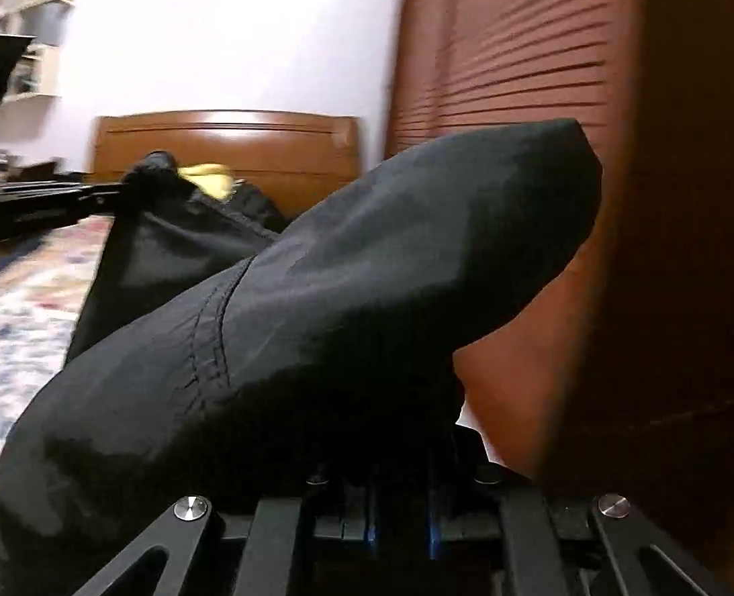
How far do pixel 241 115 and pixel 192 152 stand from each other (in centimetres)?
30.2

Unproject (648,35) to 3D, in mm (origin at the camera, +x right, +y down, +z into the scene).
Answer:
(238, -224, 241)

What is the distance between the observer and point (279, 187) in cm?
193.3

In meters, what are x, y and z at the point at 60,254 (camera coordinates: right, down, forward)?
(-1.288, -0.157, 1.376)

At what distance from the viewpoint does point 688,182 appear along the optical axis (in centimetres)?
27.2

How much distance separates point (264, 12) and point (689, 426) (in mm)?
2285

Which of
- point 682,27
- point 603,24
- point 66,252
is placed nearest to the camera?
point 682,27

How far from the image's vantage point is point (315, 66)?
1.843 m

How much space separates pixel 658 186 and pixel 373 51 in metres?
1.962

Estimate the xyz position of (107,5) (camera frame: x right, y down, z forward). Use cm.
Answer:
(-148.4, -154.7, 150.5)

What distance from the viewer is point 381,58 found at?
186.9 centimetres

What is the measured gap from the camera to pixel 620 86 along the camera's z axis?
304 millimetres

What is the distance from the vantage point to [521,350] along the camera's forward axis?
0.536 m

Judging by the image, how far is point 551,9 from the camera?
40.5cm

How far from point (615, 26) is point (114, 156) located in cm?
217.4

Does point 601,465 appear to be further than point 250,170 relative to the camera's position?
No

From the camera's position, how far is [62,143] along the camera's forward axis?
5.648 feet

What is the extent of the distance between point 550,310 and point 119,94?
2.250 metres

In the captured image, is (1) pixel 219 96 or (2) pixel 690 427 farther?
(1) pixel 219 96

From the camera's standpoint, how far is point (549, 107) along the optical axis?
0.446 metres

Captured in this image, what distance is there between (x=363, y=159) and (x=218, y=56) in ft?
3.109

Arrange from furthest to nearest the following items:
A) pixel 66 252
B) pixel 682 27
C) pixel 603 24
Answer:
pixel 66 252 → pixel 603 24 → pixel 682 27
